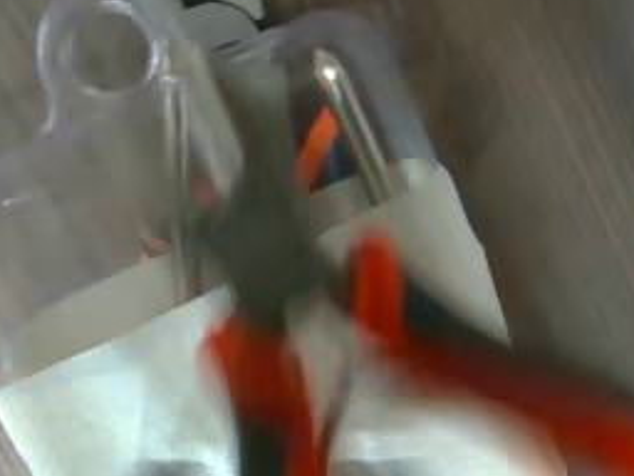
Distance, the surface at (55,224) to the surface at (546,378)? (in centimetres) 9.9 centimeters.
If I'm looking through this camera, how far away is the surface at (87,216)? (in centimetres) 15.0 centimeters.
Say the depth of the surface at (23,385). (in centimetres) 10.3 centimeters.
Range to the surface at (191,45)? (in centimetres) 14.3 centimeters.
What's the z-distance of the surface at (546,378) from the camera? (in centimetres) 16.0 centimeters.
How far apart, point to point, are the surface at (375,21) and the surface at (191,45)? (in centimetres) 3.4 centimeters.
